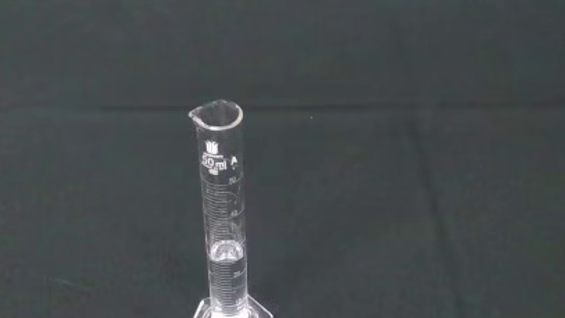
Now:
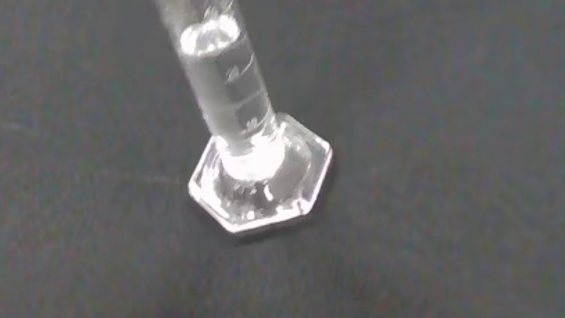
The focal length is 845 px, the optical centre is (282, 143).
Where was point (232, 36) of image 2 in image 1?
[238, 255]
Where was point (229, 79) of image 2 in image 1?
[234, 276]
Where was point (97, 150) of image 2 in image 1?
[123, 303]
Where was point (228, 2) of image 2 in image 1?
[243, 238]
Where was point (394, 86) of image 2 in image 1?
[309, 281]
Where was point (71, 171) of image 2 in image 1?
[106, 315]
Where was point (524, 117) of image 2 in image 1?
[381, 309]
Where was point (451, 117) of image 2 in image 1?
[342, 304]
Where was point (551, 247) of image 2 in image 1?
out of view
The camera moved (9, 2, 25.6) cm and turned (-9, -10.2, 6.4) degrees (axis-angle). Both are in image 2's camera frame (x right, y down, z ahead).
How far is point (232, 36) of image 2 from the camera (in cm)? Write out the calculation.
Match in image 1: (238, 255)
Lens distortion: small
Without the rotation = (238, 255) rotated by (9, 10.2, -6.4) degrees = (394, 118)
Parallax in x = 394 − 232 = 162 px
Pixels from centre = 394 − 282 = 112 px
Depth = (focal length × move right − pixels from centre × move ahead) / parallax = (845 × 9 − 112 × 25.6) / 162 = (7605 − 2867.2) / 162 = 4737.8 / 162 = 29.2 cm
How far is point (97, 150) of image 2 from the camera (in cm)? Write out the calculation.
Match in image 1: (123, 303)
Lens distortion: small
Without the rotation = (123, 303) rotated by (9, 10.2, -6.4) degrees = (288, 175)
Parallax in x = 288 − 97 = 191 px
Pixels from centre = 288 − 282 = 6 px
Depth = (focal length × move right − pixels from centre × move ahead) / parallax = (845 × 9 − 6 × 25.6) / 191 = (7605 − 153.6) / 191 = 7451.4 / 191 = 39.0 cm
